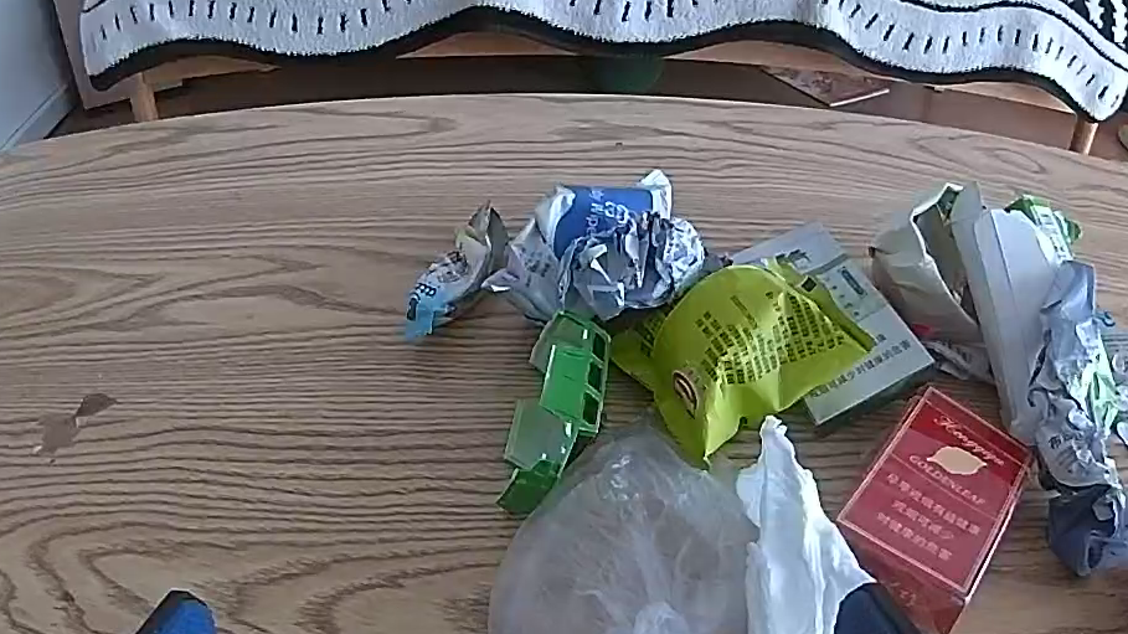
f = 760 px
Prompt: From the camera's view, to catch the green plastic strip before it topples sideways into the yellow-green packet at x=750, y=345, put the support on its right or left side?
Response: Right

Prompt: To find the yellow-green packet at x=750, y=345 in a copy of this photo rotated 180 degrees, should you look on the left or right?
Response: Left

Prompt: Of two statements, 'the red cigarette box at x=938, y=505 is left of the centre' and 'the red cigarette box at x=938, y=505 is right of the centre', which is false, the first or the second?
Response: The first

